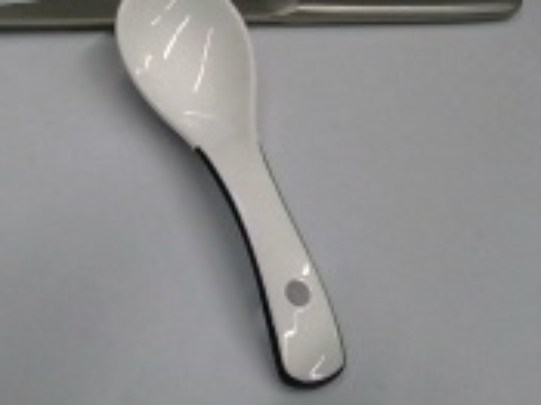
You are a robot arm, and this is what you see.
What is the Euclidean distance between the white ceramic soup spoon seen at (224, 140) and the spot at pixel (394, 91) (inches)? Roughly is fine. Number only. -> 3
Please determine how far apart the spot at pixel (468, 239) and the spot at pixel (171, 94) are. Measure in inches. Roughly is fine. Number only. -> 4
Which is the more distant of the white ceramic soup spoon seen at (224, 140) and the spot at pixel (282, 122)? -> spot at pixel (282, 122)
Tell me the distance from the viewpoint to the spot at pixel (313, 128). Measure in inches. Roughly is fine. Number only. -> 9
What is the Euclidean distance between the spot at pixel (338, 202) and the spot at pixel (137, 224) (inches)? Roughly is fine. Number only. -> 2
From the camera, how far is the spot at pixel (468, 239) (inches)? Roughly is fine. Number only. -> 8
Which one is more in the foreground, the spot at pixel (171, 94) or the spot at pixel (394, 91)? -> spot at pixel (171, 94)
